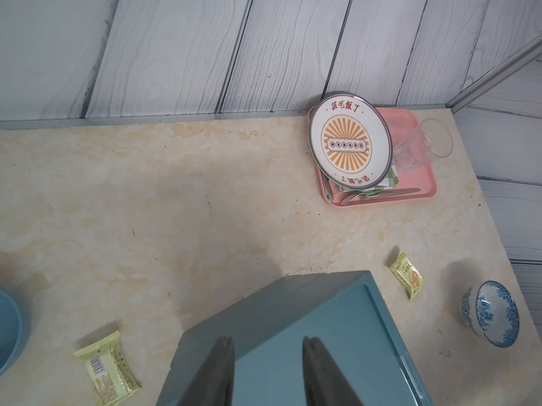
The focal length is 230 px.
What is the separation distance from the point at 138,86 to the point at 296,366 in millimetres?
422

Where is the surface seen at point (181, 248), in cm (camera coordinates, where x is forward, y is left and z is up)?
(36.4, 14.7, -7.2)

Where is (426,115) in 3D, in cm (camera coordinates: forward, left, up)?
(63.8, -41.5, 21.7)

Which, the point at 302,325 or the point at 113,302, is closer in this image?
the point at 302,325

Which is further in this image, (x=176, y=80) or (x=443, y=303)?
(x=443, y=303)

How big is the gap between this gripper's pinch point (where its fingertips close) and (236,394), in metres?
0.092

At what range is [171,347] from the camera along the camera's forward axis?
32.4 centimetres

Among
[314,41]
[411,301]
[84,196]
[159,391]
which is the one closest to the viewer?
[159,391]

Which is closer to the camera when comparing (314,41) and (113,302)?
(113,302)

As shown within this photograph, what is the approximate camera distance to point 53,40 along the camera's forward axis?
280mm

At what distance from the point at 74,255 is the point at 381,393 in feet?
1.339

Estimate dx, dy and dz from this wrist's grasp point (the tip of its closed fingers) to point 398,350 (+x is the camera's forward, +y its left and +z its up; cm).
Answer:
(9.6, -11.0, -6.0)

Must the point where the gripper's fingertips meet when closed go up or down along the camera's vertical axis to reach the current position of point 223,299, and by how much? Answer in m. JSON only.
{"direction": "down", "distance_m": 0.095}

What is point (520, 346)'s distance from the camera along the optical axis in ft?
1.720

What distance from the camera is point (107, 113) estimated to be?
15.33 inches

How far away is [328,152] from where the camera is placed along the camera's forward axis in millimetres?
480

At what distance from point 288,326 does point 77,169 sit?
392 millimetres

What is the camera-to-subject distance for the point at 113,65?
327 millimetres

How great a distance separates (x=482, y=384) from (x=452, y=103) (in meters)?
0.654

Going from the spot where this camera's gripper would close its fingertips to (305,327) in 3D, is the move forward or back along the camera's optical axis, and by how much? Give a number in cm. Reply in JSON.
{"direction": "forward", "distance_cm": 8.3}

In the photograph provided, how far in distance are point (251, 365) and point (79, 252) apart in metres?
0.317

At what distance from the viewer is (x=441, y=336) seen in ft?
1.538

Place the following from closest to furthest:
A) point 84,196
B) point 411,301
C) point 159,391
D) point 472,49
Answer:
1. point 159,391
2. point 84,196
3. point 411,301
4. point 472,49

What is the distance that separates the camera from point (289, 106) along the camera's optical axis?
0.508m

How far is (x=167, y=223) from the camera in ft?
1.208

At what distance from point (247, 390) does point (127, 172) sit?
0.355m

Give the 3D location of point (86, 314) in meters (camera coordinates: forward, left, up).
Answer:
(0.303, 0.262, -0.148)
